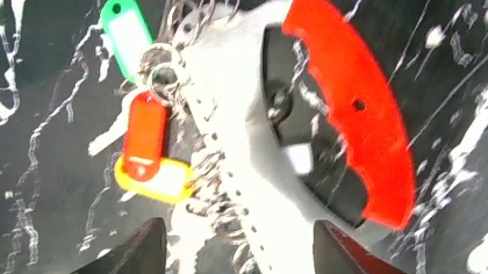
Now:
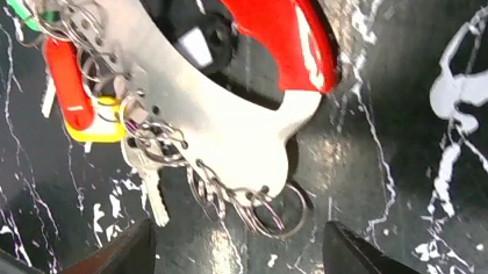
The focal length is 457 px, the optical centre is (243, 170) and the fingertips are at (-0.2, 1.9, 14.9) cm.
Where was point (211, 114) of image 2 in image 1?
[291, 213]
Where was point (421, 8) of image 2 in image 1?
[484, 197]
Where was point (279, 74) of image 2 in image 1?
[366, 206]
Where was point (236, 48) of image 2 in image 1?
[333, 171]
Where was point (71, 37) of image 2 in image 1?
[173, 104]
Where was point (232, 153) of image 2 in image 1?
[296, 250]
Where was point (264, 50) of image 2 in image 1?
[360, 183]
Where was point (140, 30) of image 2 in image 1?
[253, 127]
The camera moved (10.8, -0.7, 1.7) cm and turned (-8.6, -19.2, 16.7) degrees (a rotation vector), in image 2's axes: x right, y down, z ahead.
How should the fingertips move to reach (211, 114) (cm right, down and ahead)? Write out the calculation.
Match in image 1: (291, 213)
Lens distortion: small
With the camera's turn undone = (291, 213) rotated by (8.6, 19.2, -16.7) degrees = (457, 104)
Shift in x = 457 − 211 = 246 px
Pixels from centre = 457 − 243 = 214 px
Depth = (focal length × move right − pixels from centre × move ahead) / shift = (457 × 10.8 − 214 × 1.7) / 246 = (4935.6 − 363.8) / 246 = 4571.8 / 246 = 18.6 cm
Right of the camera = (x − centre x) × depth / focal length = (211 − 243) × 18.6 / 457 = -1.3 cm
Down from the camera = (y − centre y) × depth / focal length = (114 − 170) × 18.6 / 457 = -2.3 cm
Offset = (right, down, depth) − fingertips = (-1.3, -2.3, 18.6) − (-0.2, 1.9, 14.9) = (-1.1, -4.2, 3.7) cm
Would closing now pinch that exact spot? no
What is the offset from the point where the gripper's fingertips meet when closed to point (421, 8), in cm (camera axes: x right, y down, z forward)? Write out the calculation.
Match in image 1: (484, 197)
Lens distortion: small
With the camera's turn undone = (484, 197) rotated by (8.6, 19.2, -16.7) degrees = (723, 6)
Shift in x = 723 − 421 = 302 px
Pixels from centre = 723 − 243 = 480 px
Depth = (focal length × move right − pixels from centre × move ahead) / shift = (457 × 10.8 − 480 × 1.7) / 302 = (4935.6 − 816) / 302 = 4119.6 / 302 = 13.6 cm
Right of the camera = (x − centre x) × depth / focal length = (421 − 243) × 13.6 / 457 = 5.3 cm
Down from the camera = (y − centre y) × depth / focal length = (8 − 170) × 13.6 / 457 = -4.8 cm
Offset = (right, down, depth) − fingertips = (5.3, -4.8, 13.6) − (-0.2, 1.9, 14.9) = (5.5, -6.7, -1.3) cm
Would closing now pinch that exact spot? no
